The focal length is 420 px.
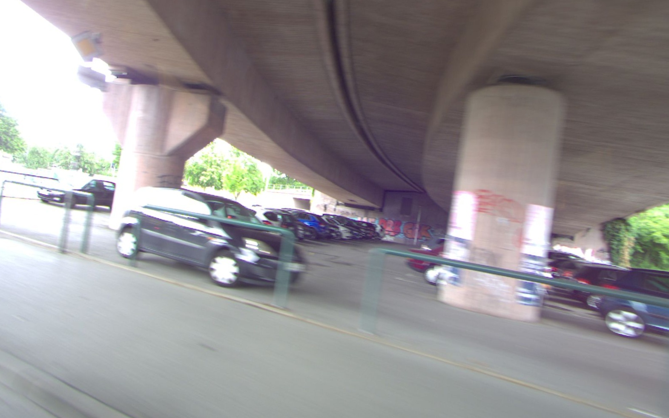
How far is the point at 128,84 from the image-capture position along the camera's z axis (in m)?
13.4

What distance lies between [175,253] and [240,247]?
1454mm

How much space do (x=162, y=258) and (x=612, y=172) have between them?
15229 millimetres

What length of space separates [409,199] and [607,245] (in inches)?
740

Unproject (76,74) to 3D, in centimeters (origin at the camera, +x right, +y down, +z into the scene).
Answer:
(-430, -215, 687)

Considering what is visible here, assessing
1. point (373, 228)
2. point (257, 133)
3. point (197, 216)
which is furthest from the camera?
point (373, 228)

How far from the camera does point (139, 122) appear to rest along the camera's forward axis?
42.2 ft

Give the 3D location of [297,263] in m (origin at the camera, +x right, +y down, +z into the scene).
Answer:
(-0.63, 0.87, 6.98)

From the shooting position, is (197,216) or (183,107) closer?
(197,216)

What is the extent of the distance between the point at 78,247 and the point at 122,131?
6.11 m

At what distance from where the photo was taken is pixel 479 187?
8.97 m

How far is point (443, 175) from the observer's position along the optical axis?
21816mm

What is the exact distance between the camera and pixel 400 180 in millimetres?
40080

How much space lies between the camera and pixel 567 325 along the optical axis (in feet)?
30.4

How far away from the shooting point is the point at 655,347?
831cm

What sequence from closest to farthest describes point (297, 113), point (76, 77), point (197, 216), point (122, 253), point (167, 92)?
point (197, 216) → point (76, 77) → point (122, 253) → point (167, 92) → point (297, 113)

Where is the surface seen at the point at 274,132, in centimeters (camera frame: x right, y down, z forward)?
(-289, -352, 2000)

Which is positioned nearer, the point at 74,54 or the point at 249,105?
the point at 74,54

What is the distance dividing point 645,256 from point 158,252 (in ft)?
161

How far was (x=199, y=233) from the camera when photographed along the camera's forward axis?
22.8 feet

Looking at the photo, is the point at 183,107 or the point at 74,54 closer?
the point at 74,54

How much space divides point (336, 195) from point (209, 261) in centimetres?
3518

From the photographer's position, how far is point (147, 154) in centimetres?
1284
